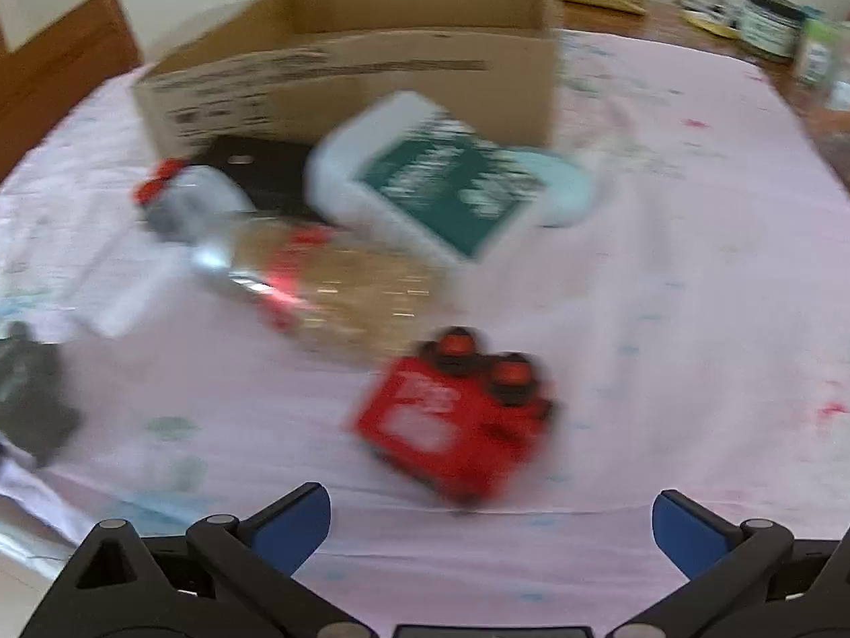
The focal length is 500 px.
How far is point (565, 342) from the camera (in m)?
0.20
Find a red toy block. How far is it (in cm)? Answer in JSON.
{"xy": [456, 425], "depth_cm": 14.6}
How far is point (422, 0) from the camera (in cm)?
35.9
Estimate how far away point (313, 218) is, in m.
0.20
